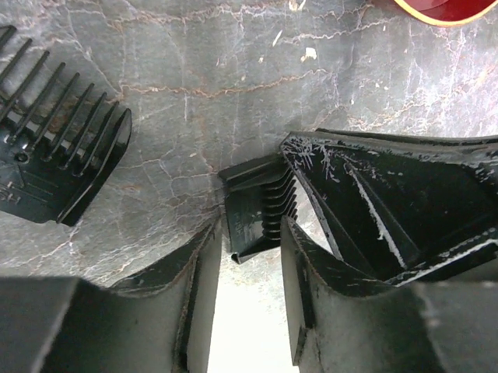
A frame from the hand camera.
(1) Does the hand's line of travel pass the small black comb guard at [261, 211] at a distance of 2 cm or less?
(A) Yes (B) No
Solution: A
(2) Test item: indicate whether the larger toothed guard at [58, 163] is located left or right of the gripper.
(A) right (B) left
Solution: B
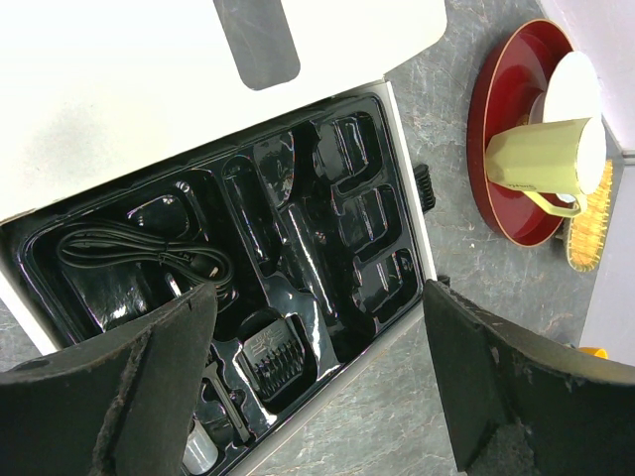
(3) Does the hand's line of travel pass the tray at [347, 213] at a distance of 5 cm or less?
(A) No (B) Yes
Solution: A
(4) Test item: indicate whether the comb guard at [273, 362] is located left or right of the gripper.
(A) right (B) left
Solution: B
